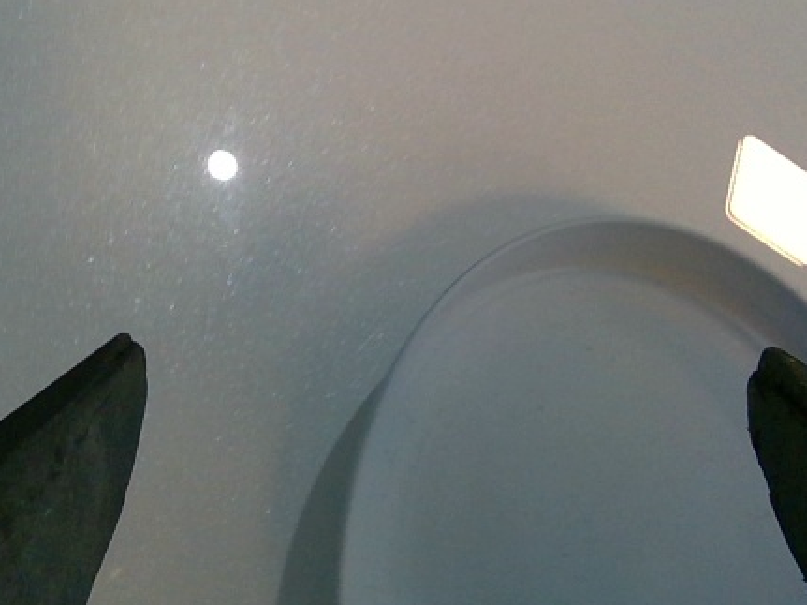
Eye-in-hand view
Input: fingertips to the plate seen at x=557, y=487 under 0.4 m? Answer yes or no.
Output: Yes
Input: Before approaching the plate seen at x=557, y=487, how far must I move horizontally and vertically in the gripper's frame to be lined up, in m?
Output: The alignment correction needed for the plate seen at x=557, y=487 in the gripper frame is 0.047 m to the right and 0.118 m down.
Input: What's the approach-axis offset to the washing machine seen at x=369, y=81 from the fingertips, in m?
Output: About 0.186 m.
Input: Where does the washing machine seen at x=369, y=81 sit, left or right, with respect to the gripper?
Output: I'd say left.
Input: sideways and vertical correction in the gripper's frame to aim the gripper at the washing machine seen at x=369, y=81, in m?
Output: You'd move 0.011 m to the left and 0.028 m down.
